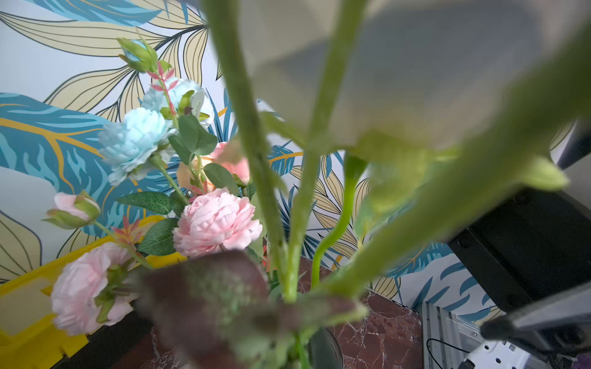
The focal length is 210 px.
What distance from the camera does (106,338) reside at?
37.2cm

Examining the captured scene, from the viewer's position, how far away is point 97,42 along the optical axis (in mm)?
421

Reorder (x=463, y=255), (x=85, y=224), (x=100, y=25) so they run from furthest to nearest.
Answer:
(x=100, y=25), (x=85, y=224), (x=463, y=255)

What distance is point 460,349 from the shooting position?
0.542 metres

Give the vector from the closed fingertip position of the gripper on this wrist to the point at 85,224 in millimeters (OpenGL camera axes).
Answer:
(-200, 14, -102)

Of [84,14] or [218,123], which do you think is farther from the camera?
[218,123]

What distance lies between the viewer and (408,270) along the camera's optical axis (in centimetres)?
67.2

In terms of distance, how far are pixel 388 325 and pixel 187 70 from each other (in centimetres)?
88.3

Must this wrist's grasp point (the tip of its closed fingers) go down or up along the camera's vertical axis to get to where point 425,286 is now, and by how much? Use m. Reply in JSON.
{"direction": "down", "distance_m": 0.256}

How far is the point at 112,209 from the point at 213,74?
1.505ft

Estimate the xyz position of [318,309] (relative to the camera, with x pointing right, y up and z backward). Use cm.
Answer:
(0.8, -4.3, -7.5)

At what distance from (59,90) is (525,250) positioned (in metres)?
0.681

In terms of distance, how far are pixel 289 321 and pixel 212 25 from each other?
95mm

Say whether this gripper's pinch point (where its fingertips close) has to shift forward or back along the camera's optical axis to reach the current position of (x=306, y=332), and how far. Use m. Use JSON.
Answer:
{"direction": "back", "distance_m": 0.026}

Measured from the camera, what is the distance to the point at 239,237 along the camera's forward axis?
0.185m

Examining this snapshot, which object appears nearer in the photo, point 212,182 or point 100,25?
point 212,182

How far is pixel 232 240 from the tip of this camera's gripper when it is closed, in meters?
0.103

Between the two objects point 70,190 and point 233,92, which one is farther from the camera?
point 70,190

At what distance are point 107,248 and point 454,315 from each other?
86.2 centimetres

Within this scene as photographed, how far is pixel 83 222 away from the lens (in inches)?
7.62

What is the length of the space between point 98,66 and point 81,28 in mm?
61

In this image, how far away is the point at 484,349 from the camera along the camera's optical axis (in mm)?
345

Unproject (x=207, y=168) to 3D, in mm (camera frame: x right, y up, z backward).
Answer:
(-88, 14, -207)

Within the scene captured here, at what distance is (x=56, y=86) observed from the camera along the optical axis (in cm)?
38.8

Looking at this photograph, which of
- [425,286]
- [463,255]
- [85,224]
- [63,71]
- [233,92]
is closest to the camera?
[233,92]

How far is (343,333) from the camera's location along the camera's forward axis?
539mm

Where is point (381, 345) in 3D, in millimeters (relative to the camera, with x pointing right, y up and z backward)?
(219, -384, -524)
